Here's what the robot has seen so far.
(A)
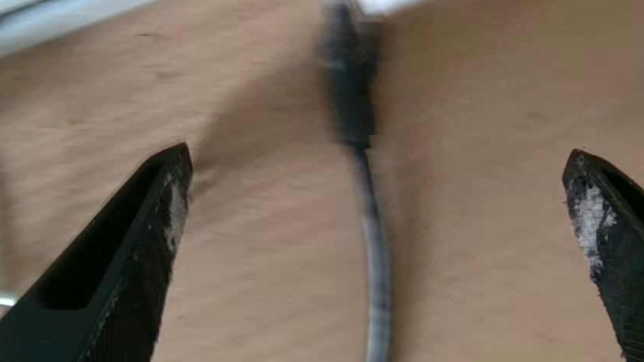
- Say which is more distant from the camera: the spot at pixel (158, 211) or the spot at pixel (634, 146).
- The spot at pixel (634, 146) is the more distant one.
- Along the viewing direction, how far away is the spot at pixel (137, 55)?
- I'd estimate 123 mm.
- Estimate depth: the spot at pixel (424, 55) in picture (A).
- Depth: 128 mm.
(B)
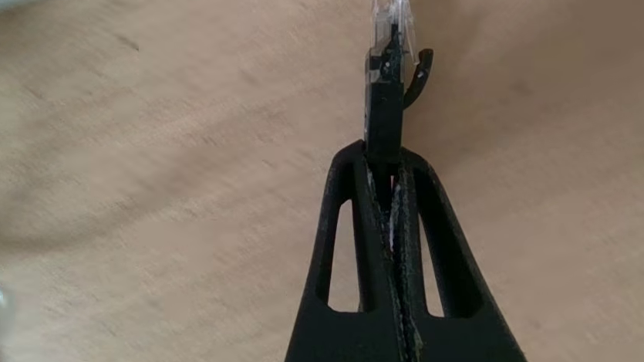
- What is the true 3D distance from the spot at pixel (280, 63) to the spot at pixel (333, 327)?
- The distance is about 88 mm.
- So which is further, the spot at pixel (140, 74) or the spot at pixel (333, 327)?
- It's the spot at pixel (140, 74).
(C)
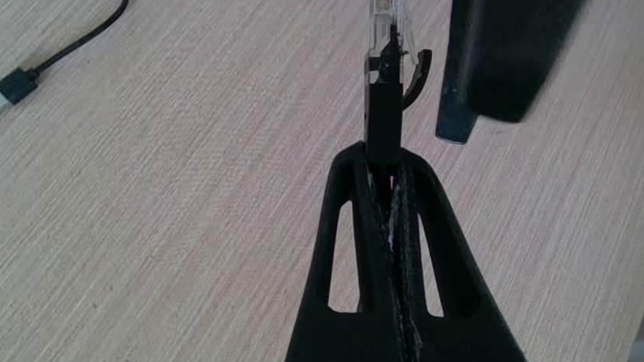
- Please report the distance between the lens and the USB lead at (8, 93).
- Looks like 267 mm.
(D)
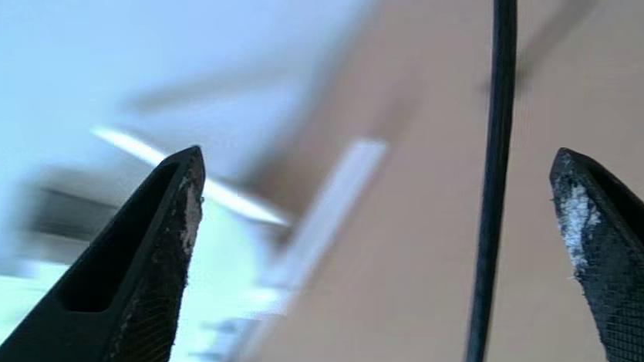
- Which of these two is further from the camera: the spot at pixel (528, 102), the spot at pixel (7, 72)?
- It's the spot at pixel (7, 72).
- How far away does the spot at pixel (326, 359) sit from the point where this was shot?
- Its depth is about 397 mm.
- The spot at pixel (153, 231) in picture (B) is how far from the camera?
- Roughly 150 mm from the viewpoint.
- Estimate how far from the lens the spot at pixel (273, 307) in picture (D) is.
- I'd say 437 mm.
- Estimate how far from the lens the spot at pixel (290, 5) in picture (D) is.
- 461 mm from the camera.
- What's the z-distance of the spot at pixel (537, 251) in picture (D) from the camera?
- The spot at pixel (537, 251) in picture (D) sits about 297 mm away.
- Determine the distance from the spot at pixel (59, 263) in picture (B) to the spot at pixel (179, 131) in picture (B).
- Best guess: 56 mm.
